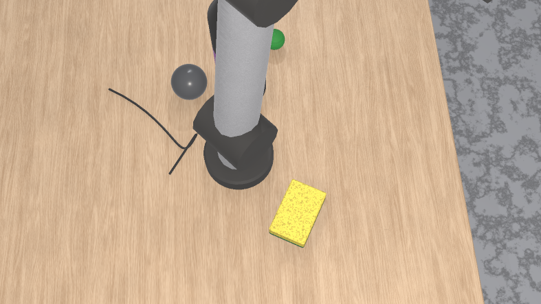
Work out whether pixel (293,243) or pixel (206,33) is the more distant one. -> pixel (206,33)
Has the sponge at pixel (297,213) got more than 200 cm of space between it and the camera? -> no
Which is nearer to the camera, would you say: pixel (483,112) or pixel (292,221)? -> pixel (292,221)
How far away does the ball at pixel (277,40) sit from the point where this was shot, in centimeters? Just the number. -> 120.0
